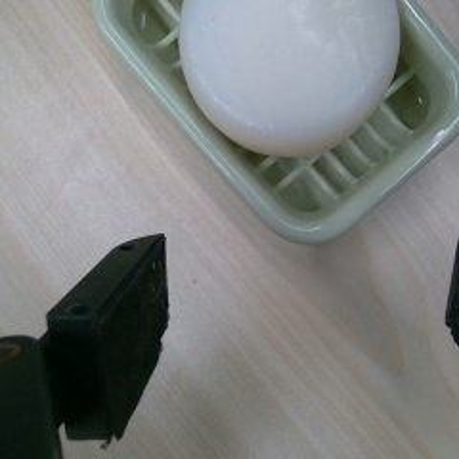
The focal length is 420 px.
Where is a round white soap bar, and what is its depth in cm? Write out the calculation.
Pixel: (289, 62)
Edge pixels: (186, 78), (391, 78)
Span in the image = 391 - 186 = 205 px
True span ≈ 5.9 cm
Distance from the camera = focal length · true span / span in the image = 420 · 5.9 / 205 = 12.1 cm
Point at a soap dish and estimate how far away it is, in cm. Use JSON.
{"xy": [310, 196], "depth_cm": 16.0}
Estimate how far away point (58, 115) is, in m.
0.17
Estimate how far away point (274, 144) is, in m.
0.12
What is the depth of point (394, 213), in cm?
17.2
